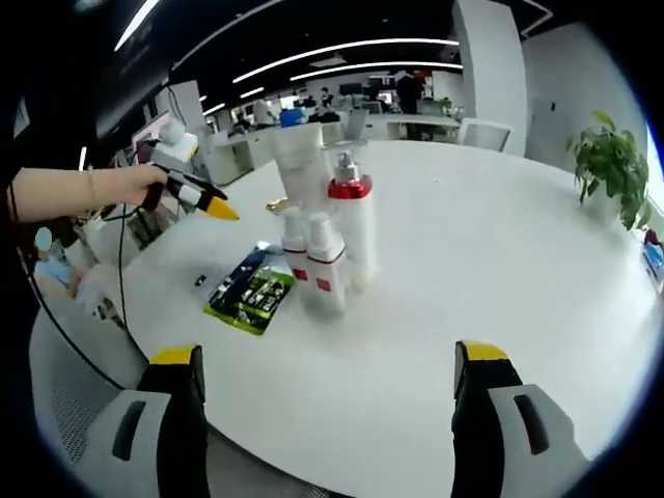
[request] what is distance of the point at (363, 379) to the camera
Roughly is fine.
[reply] 17 centimetres.
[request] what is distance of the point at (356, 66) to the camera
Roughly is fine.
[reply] 374 centimetres.
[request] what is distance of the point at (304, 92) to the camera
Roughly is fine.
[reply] 438 centimetres.
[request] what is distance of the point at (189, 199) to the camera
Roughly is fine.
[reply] 28 centimetres.
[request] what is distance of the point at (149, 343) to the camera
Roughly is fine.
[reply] 22 centimetres.
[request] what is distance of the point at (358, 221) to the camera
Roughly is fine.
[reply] 21 centimetres.
